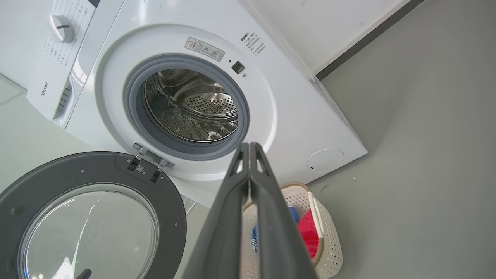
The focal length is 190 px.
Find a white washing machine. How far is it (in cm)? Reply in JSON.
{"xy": [166, 80], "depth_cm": 86.9}
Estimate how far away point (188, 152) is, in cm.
64.6
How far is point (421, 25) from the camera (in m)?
0.723
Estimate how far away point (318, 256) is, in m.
0.392
